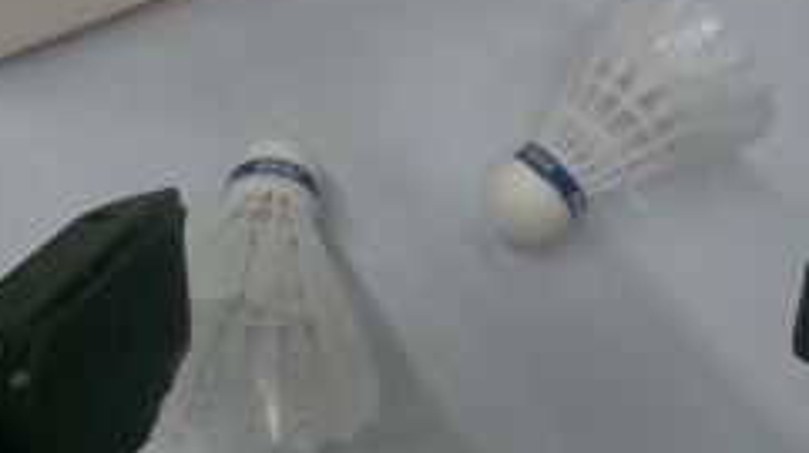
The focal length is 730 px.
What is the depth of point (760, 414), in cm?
19.9
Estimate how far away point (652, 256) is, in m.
0.220
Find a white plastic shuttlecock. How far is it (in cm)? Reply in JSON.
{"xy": [280, 377], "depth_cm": 18.5}
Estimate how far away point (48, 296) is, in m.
0.067
